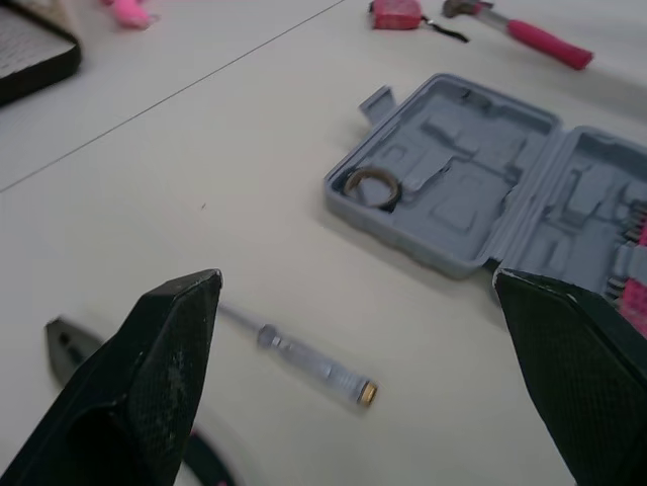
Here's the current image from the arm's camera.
Operator: I want to know how far point (x=458, y=149) is from the camera. Measure in inches. Return JSON.
Robot: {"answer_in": 12.4}
Operator: I'd like the distance from the camera to point (x=370, y=207). Measure in inches. Return JSON.
Robot: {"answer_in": 10.7}
Operator: Depth to point (x=289, y=319), please. Measure in inches. Return JSON.
Robot: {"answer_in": 9.0}
